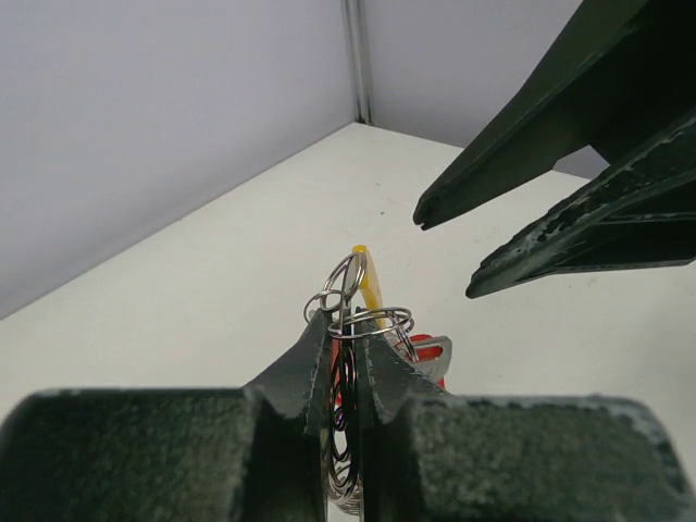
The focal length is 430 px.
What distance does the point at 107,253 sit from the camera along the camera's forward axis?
0.616 metres

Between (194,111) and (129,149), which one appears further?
(194,111)

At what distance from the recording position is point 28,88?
0.485 meters

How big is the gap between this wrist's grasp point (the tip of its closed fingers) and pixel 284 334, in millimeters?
315

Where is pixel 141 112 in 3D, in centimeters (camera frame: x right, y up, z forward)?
(-28.5, 21.1, 58.3)

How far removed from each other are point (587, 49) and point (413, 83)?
0.735 meters

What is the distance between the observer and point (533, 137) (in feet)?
0.386

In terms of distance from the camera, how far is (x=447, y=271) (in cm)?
49.2

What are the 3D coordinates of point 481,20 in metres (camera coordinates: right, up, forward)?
(0.200, 0.369, 0.636)

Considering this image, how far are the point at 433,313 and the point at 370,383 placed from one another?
37.2 cm

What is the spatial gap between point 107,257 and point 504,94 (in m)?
0.654

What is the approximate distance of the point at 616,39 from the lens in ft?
0.329

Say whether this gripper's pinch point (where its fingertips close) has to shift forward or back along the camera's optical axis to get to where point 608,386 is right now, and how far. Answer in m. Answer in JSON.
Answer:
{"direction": "forward", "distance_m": 0.209}

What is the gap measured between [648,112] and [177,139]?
2.059ft

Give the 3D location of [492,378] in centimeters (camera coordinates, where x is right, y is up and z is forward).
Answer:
(12.8, -10.1, 37.9)

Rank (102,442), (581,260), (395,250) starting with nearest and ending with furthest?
(102,442), (581,260), (395,250)

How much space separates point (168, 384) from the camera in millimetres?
422

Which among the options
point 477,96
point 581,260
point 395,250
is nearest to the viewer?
point 581,260

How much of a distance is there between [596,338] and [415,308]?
0.172 m

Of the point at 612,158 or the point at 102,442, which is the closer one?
the point at 102,442

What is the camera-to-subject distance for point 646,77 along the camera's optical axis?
0.120m

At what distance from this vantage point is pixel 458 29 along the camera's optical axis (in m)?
0.668

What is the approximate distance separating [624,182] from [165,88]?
63.4cm

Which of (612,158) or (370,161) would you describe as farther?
(370,161)

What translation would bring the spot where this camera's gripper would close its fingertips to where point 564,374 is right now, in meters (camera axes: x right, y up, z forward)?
(0.190, -0.078, 0.223)

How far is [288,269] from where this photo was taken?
0.531 meters

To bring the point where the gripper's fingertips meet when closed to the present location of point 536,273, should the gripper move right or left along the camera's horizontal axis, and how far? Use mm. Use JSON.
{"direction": "right", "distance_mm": 54}
